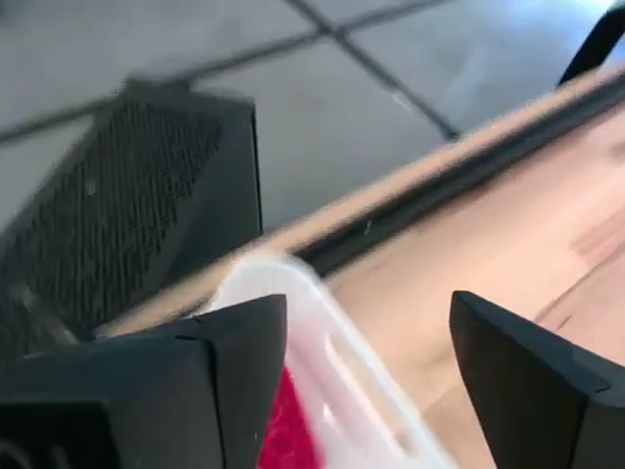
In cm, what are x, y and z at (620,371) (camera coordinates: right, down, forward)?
(4.8, 2.1, 6.2)

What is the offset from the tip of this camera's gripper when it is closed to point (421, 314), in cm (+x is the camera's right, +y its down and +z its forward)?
(5.3, 3.0, 15.1)

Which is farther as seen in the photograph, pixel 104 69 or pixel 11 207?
pixel 104 69

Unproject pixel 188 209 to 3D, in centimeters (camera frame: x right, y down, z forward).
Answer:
(-19.0, -3.9, 65.4)

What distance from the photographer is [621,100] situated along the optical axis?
1.298ft

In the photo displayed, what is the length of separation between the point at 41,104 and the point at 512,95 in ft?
6.245

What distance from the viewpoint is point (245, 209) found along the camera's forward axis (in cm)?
86.7

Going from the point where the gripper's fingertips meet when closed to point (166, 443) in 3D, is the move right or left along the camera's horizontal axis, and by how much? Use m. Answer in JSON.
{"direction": "left", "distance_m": 0.031}

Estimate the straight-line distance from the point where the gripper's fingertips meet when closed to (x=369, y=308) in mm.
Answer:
156

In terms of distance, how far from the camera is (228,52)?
1.898 meters

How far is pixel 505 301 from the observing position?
26.8 centimetres

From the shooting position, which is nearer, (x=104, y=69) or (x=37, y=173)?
(x=37, y=173)

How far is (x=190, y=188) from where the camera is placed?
0.679 metres

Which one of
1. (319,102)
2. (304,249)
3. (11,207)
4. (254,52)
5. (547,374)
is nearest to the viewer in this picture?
(547,374)

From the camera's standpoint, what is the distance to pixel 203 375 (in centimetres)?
5.9

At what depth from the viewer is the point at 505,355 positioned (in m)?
0.076

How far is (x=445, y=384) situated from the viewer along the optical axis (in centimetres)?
23.6

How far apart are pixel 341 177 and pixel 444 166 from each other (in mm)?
1151

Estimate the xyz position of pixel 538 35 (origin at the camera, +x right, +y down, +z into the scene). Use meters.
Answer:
(1.135, -0.998, 2.065)

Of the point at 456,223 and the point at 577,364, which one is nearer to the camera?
the point at 577,364

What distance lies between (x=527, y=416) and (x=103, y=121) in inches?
32.69

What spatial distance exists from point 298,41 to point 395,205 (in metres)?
1.879

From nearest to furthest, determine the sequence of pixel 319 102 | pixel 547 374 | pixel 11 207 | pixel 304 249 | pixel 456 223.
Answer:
pixel 547 374 < pixel 304 249 < pixel 456 223 < pixel 11 207 < pixel 319 102

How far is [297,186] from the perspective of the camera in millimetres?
1424

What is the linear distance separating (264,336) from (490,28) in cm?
243.8

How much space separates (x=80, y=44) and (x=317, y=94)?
108.1 centimetres

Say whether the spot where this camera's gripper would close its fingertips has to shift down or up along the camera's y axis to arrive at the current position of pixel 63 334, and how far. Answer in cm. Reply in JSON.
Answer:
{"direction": "down", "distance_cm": 2.8}
